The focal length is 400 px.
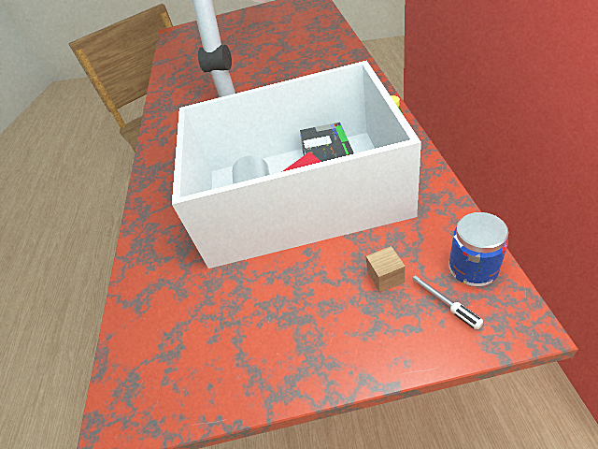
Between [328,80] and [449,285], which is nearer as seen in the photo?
[449,285]

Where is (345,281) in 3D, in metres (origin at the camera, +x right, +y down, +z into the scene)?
(0.078, 0.096, 0.678)

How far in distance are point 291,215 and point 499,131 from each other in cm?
91.5

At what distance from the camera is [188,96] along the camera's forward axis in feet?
4.032

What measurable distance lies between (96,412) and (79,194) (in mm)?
2050

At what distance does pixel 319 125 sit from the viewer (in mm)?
908

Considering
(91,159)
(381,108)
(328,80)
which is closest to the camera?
(381,108)

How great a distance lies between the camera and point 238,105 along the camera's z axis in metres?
0.840

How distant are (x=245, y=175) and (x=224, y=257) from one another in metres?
0.158

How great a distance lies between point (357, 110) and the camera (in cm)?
89.7

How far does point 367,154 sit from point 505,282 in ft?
0.961

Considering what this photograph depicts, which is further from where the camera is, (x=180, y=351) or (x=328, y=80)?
(x=328, y=80)

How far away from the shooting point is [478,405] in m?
1.226

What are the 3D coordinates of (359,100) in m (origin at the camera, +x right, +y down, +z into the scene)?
(0.132, -0.271, 0.880)

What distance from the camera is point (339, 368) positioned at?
580mm

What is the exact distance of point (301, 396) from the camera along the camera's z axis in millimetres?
563

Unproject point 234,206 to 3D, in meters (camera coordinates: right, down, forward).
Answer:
(-0.105, -0.030, 0.652)

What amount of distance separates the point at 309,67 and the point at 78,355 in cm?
140.5

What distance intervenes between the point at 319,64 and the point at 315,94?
1.403 ft

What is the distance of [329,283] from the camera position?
26.78 inches

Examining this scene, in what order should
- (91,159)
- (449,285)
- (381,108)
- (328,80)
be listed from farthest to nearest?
(91,159) → (328,80) → (381,108) → (449,285)

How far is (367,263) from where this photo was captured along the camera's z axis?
2.153ft
